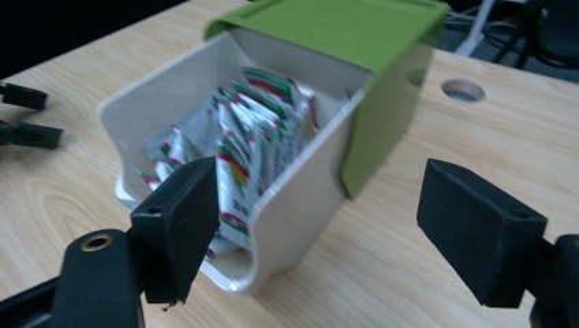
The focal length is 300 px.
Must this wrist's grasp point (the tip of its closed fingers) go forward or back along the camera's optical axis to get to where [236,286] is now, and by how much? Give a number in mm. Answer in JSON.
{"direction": "forward", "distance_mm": 50}

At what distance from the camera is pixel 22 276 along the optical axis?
0.232m

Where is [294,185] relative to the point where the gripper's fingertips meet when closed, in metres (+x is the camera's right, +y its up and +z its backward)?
(-0.006, -0.004, -0.038)

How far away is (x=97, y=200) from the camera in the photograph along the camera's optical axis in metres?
0.279

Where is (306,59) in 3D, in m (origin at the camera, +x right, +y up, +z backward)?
(0.013, 0.076, -0.217)

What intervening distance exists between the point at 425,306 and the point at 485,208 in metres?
0.166

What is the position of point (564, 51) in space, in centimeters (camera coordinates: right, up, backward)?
(67.8, 27.7, -72.7)

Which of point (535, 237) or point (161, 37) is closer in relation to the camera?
point (535, 237)

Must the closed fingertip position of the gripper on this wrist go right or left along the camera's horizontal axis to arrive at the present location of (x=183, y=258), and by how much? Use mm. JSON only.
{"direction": "left", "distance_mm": 35}

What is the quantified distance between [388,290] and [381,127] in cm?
12.1

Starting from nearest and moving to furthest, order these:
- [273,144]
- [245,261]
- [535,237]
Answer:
[535,237] → [245,261] → [273,144]

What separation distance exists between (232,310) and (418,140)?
0.241 metres

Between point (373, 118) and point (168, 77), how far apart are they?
149mm

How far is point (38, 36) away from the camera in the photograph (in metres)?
0.611

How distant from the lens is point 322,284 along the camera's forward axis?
21.7 cm

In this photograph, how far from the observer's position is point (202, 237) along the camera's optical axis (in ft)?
0.276

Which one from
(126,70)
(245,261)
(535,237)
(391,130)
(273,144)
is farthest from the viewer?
(126,70)

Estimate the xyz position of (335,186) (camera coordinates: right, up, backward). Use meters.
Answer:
(0.034, -0.017, -0.220)

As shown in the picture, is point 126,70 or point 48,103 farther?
point 126,70

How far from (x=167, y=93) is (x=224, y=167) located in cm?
7.3

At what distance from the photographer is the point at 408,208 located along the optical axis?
257mm

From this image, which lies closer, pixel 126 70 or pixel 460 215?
pixel 460 215

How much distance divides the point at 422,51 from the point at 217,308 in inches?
9.60

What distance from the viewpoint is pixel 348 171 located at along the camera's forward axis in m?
0.215

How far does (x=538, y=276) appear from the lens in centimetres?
6.4

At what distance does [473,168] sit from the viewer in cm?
28.3

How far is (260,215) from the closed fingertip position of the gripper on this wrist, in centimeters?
3.3
